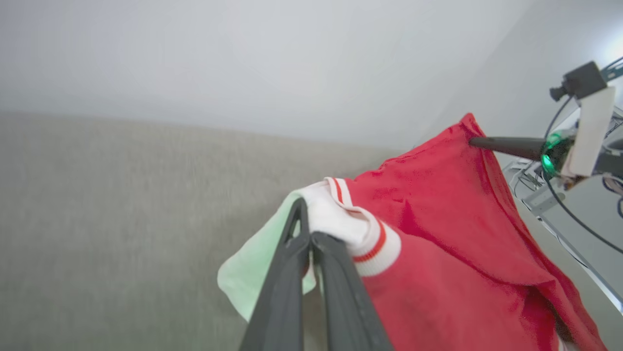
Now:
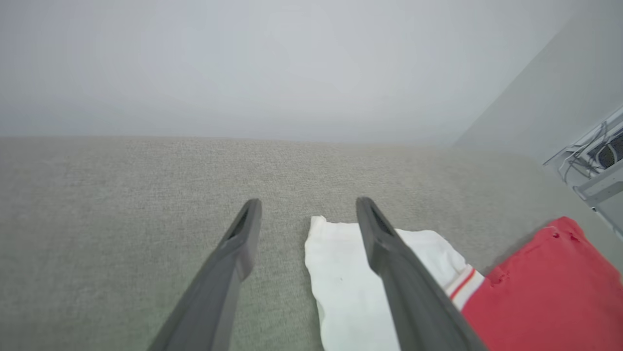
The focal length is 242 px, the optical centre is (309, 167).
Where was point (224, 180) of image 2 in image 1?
[175, 154]
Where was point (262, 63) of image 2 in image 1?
[218, 49]
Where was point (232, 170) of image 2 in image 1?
[184, 147]
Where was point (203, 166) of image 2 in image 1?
[154, 142]
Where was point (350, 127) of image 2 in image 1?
[306, 118]
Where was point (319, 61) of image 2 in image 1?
[274, 51]
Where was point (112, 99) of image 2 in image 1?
[58, 78]
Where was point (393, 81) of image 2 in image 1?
[345, 75]
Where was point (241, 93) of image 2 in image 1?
[196, 78]
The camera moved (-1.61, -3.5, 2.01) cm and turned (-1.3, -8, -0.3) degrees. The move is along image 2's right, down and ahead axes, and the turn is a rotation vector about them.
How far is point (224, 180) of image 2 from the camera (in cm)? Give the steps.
In image 1: (175, 154)
Lens distortion: small
Without the rotation = (175, 154) rotated by (1.3, 8, 0.3) degrees = (216, 149)
Disparity in y = 149 − 180 = -31 px
Pixels from centre = 149 − 167 = -18 px
Depth = (focal length × move down − pixels from centre × move ahead) ÷ disparity = (242 × (-3.5) − (-18) × 2.01) ÷ (-31) = (-847 − (-36.18)) ÷ (-31) = -810.82 ÷ (-31) = 26.2 cm
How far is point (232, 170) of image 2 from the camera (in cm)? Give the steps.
In image 1: (184, 147)
Lens distortion: small
Without the rotation = (184, 147) rotated by (1.3, 8, 0.3) degrees = (224, 142)
Disparity in y = 142 − 170 = -28 px
Pixels from centre = 142 − 167 = -25 px
Depth = (focal length × move down − pixels from centre × move ahead) ÷ disparity = (242 × (-3.5) − (-25) × 2.01) ÷ (-28) = (-847 − (-50.25)) ÷ (-28) = -796.75 ÷ (-28) = 28.5 cm
